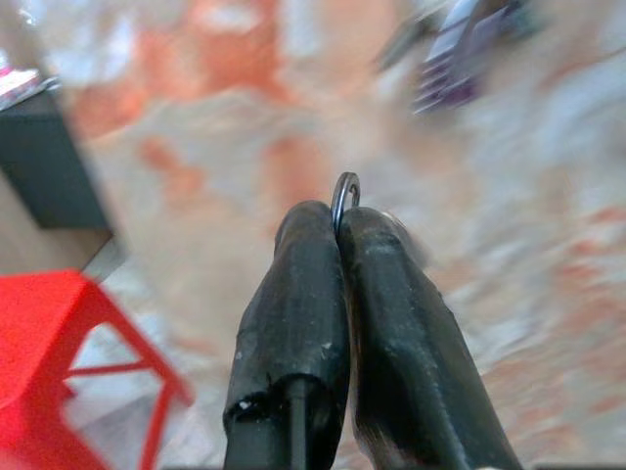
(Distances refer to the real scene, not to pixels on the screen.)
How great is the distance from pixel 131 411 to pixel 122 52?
96.8 cm

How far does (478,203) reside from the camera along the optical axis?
0.682 feet

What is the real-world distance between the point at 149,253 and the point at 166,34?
0.125 meters

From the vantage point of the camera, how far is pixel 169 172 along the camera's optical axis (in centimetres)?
20.9

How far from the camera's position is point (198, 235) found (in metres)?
0.229

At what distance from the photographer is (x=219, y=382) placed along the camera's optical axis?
1.005 ft

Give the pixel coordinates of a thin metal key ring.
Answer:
(344,192)

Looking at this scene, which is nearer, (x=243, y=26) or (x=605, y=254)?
(x=243, y=26)

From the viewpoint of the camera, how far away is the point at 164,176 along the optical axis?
0.210m

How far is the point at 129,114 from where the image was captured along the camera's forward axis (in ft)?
0.633

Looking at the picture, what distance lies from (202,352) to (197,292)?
6.0 cm

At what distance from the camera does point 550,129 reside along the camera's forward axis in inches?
7.21

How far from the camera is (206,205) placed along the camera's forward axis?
8.57 inches

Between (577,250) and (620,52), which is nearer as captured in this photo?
(620,52)

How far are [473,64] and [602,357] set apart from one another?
22.3cm

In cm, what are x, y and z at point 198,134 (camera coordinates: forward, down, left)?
(19.6, -4.7, 5.6)

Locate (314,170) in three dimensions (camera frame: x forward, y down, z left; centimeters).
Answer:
(20.3, -3.0, -0.1)

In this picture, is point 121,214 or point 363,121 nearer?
point 363,121
